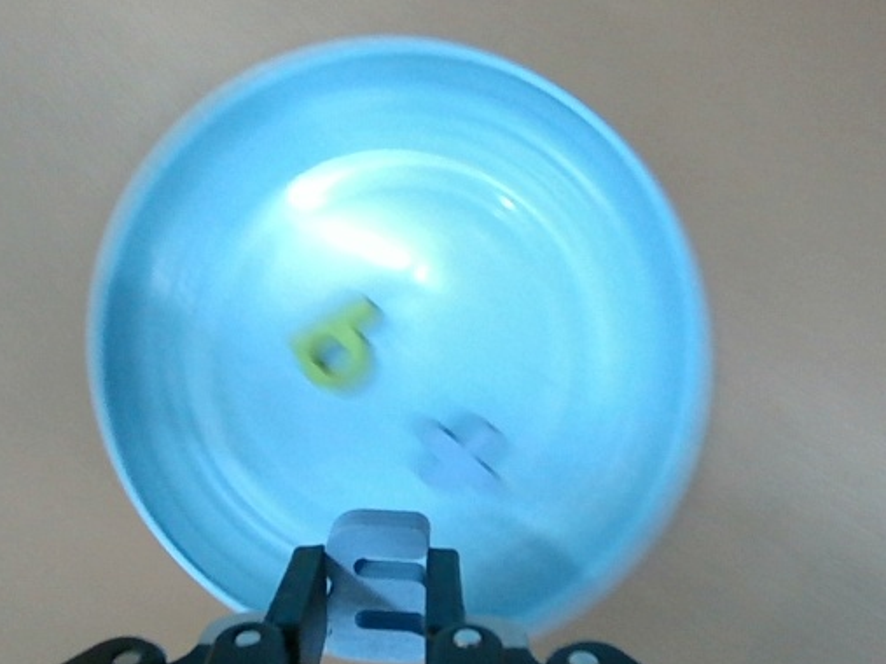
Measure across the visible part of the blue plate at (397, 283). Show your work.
True span ≈ 19.9 cm
Edges: (91, 307), (708, 351)
Apparent span = √((708 − 91)² + (351 − 307)²) = 619 px
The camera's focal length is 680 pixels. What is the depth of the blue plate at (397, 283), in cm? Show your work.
Depth = focal length × true span ÷ apparent span = 680 × 19.9 ÷ 619 = 21.9 cm
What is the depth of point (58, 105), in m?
0.25
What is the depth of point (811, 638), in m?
0.23
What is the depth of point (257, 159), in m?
0.23
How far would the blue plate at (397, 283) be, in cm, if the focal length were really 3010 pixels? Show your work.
Depth = focal length × true span ÷ apparent span = 3010 × 19.9 ÷ 619 = 96.8 cm
